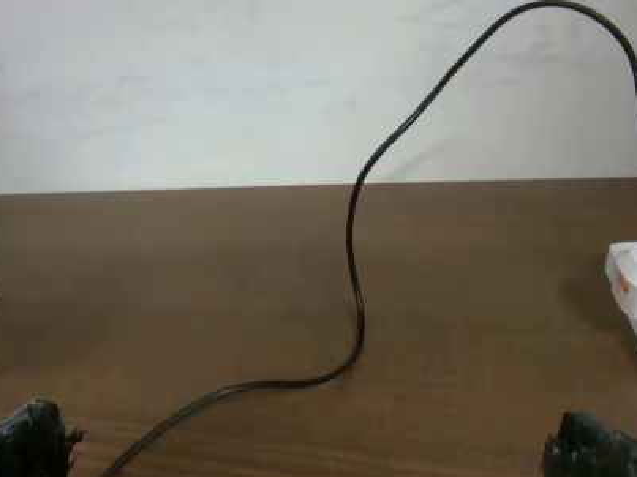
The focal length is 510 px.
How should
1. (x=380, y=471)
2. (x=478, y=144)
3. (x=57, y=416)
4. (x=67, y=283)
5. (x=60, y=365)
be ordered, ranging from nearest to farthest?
(x=57, y=416), (x=380, y=471), (x=60, y=365), (x=67, y=283), (x=478, y=144)

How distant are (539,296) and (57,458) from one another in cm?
37.5

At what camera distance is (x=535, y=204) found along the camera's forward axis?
1.737ft

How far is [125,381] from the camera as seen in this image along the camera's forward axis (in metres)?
0.36

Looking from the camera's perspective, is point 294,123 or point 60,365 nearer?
point 60,365

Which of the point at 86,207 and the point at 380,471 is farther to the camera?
the point at 86,207

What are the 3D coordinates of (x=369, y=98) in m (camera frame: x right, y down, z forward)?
(0.056, -0.156, 0.575)

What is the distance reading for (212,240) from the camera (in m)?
0.54

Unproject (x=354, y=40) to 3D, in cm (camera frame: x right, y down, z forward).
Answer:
(3.9, -21.2, 54.9)

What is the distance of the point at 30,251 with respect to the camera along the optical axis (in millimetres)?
559

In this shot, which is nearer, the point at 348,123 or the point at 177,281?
the point at 177,281

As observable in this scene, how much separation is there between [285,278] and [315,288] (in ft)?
0.11

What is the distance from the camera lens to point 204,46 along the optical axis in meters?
0.58

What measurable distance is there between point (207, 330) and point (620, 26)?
1.577 feet

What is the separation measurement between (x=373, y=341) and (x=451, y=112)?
31.0 centimetres

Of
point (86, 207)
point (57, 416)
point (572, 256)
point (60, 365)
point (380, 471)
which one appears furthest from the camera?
point (86, 207)

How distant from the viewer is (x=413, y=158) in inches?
23.65

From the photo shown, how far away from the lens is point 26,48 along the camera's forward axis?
2.022 feet

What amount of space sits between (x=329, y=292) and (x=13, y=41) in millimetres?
509

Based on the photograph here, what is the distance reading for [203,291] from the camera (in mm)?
452

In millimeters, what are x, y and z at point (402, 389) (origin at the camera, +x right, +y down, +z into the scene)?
(54, 97, 328)

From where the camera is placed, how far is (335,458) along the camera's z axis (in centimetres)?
28.6

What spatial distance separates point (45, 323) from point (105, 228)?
17.6 cm
